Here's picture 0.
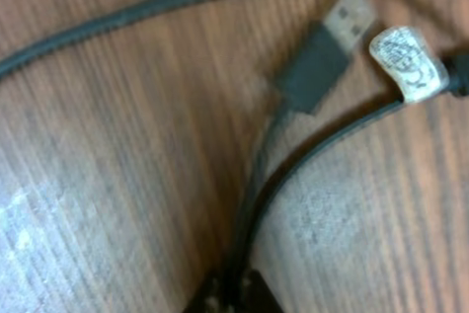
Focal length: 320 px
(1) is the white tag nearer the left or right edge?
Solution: right
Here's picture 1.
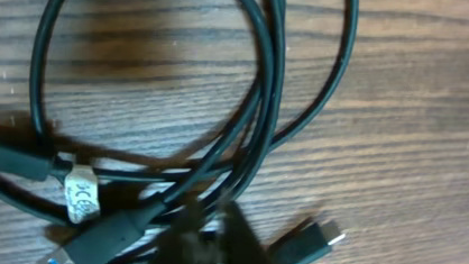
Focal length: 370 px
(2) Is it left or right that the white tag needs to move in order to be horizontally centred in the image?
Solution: right
